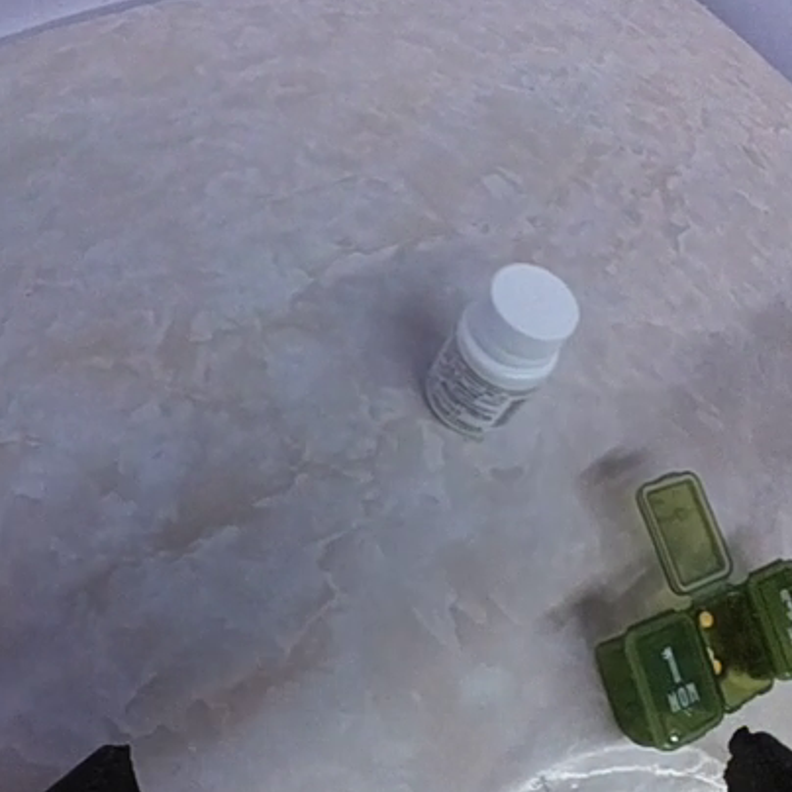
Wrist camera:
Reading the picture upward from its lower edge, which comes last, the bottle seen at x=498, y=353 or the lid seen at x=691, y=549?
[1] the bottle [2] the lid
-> [1]
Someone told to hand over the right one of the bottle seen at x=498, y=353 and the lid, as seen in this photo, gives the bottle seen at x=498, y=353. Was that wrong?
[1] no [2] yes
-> [2]
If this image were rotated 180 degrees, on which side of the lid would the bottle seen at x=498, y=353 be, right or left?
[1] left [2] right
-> [2]
